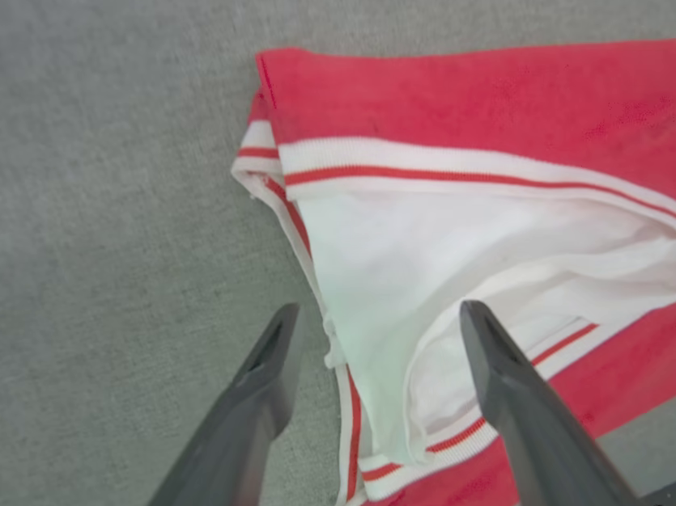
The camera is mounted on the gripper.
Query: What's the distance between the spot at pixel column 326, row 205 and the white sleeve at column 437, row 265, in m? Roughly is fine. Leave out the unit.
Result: 0.05
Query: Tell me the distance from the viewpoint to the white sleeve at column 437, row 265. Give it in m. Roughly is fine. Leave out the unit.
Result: 0.15
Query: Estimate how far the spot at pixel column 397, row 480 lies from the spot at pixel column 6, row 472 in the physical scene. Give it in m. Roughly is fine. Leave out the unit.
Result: 0.15
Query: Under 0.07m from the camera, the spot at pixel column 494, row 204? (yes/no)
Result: No
